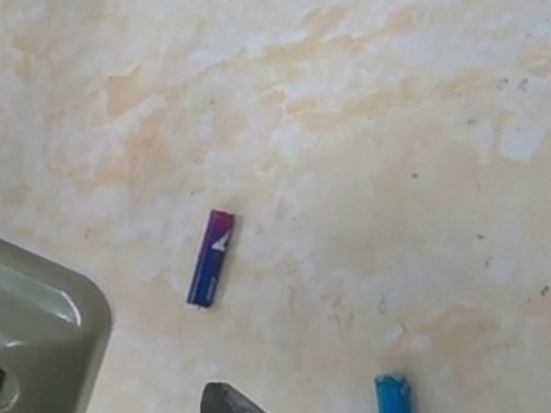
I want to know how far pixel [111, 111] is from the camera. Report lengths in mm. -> 428mm
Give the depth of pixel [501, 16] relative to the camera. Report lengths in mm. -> 309mm
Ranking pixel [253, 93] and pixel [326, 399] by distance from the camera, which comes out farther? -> pixel [253, 93]
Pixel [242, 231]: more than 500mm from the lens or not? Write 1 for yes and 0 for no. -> 0
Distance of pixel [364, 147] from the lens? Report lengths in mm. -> 324mm
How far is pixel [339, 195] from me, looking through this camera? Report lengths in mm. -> 323mm
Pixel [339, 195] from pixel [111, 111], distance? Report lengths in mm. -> 163mm
